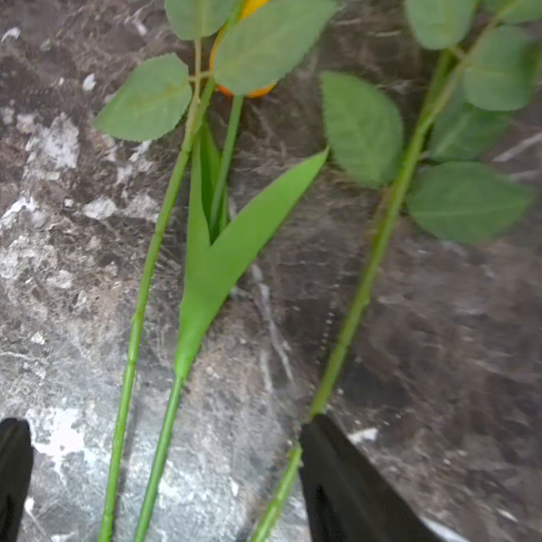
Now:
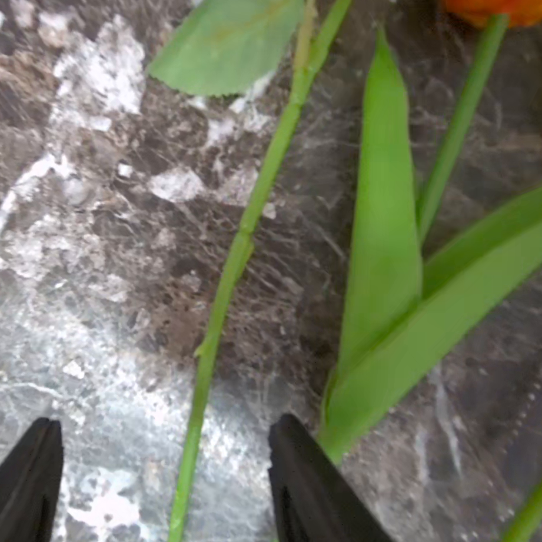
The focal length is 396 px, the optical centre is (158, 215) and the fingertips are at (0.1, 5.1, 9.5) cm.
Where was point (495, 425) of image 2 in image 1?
[309, 344]
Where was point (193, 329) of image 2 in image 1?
[114, 301]
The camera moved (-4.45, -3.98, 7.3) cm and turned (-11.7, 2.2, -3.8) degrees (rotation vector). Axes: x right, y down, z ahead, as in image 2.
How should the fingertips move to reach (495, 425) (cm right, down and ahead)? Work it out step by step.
In image 1: (309, 344)
Lens distortion: small
Corrected for the turn = (309, 344) rotated by (11.7, -2.2, 3.8) degrees = (280, 267)
Parallax in x = 280 - 495 = -215 px
Pixels from centre = 280 - 158 = 122 px
Depth = (focal length * move right - pixels from centre * move ahead) / parallax = (396 * (-4.45) - 122 * 7.3) / (-215) = (-1762.2 - 890.6) / (-215) = -2652.8 / (-215) = 12.3 cm
Right of the camera: about 10.5 cm
Down from the camera: about 6.1 cm
Offset = (right, down, depth) - fingertips = (10.5, 6.1, 12.3) - (0.1, 5.1, 9.5) = (10.4, 1.0, 2.8) cm
Between the fingers? no
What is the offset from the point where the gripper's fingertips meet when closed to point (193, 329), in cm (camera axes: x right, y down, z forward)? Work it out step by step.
In image 1: (114, 301)
Lens distortion: small
Corrected for the turn = (114, 301) rotated by (11.7, -2.2, 3.8) degrees = (97, 216)
Parallax in y = 216 - 329 = -113 px
Pixels from centre = 216 - 215 = 1 px
Depth = (focal length * move down - pixels from centre * move ahead) / parallax = (396 * (-3.98) - 1 * 7.3) / (-113) = (-1576.08 - 7.3) / (-113) = -1583.38 / (-113) = 14.0 cm
Right of the camera: about 1.2 cm
Down from the camera: about 3.8 cm
Offset = (right, down, depth) - fingertips = (1.2, 3.8, 14.0) - (0.1, 5.1, 9.5) = (1.1, -1.3, 4.5) cm
Between the fingers? no
